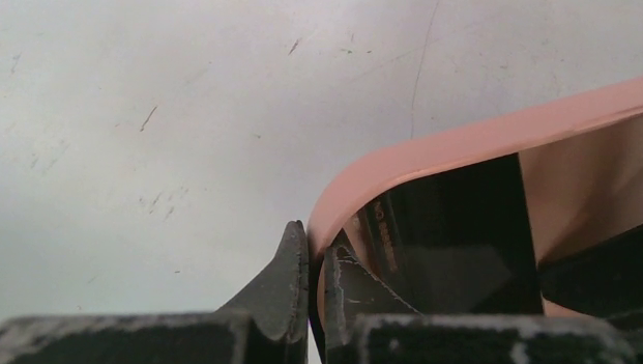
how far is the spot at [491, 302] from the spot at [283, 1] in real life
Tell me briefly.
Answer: Straight line: 349 mm.
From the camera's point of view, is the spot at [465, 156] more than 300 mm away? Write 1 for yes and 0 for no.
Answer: 0
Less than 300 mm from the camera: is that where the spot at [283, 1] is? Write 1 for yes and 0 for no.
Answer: 0
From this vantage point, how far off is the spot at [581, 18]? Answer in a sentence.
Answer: I'd say 476 mm.
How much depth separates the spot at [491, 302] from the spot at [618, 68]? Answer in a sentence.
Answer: It's 272 mm deeper.
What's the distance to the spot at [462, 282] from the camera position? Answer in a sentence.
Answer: I'd estimate 169 mm.
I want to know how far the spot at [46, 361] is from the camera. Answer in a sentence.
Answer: I'd say 32 mm.
